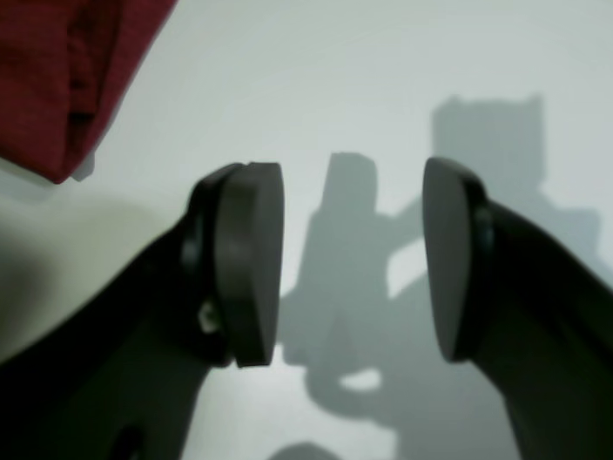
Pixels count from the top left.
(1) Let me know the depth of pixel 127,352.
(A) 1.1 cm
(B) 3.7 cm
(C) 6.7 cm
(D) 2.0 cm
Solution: (C) 6.7 cm
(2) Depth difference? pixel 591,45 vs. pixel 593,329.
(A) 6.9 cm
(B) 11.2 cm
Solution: (B) 11.2 cm
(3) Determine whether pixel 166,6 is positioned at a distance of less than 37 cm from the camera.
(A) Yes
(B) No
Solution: (A) Yes
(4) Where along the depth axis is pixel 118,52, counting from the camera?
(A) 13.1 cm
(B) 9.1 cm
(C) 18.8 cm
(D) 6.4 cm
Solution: (C) 18.8 cm
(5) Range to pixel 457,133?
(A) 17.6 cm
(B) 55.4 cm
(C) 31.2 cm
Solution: (A) 17.6 cm
